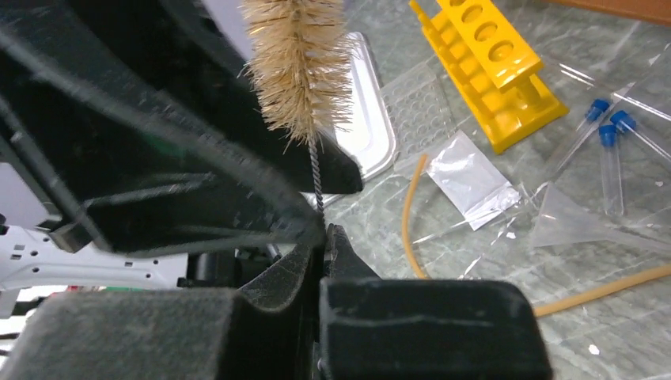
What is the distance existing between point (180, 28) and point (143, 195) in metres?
0.059

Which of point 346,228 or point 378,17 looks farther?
point 378,17

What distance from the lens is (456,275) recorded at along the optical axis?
367mm

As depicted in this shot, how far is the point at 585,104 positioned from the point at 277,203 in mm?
357

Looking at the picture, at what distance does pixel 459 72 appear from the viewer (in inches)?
16.56

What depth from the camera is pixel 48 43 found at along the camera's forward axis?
0.088m

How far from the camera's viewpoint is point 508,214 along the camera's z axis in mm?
351

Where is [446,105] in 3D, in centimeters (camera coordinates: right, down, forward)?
(13.4, -10.6, 43.9)

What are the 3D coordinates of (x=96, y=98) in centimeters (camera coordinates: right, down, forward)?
(-6.6, -2.4, 9.1)

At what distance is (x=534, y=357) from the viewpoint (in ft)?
0.099

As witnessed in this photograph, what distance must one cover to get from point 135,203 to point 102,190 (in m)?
0.011

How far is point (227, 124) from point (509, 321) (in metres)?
0.122

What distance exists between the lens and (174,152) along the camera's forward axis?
0.106m

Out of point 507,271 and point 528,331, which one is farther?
point 507,271

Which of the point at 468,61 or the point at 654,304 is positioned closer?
the point at 654,304

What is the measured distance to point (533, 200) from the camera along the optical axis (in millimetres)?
338

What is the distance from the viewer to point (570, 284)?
297 millimetres
